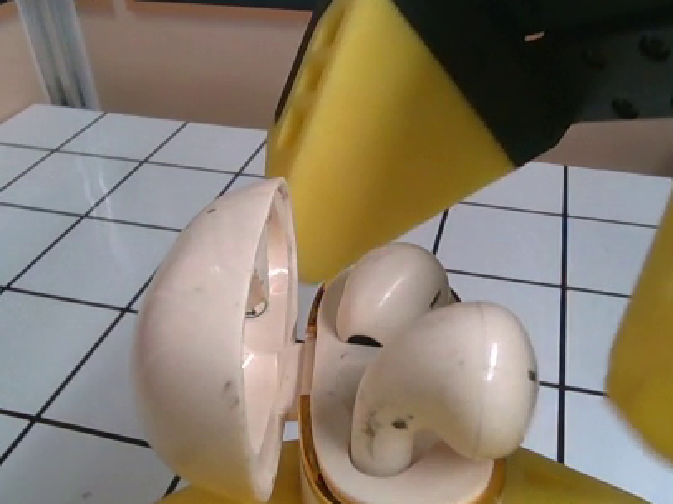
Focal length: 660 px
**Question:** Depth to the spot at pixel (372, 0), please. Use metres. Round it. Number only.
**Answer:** 0.13

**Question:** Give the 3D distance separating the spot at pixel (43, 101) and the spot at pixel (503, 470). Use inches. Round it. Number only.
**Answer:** 33

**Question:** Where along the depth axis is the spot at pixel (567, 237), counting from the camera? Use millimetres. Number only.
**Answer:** 525

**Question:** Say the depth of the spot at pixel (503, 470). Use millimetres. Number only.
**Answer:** 67

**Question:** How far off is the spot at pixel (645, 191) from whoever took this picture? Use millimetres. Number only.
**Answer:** 579

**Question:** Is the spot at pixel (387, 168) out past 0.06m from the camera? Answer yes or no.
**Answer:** yes

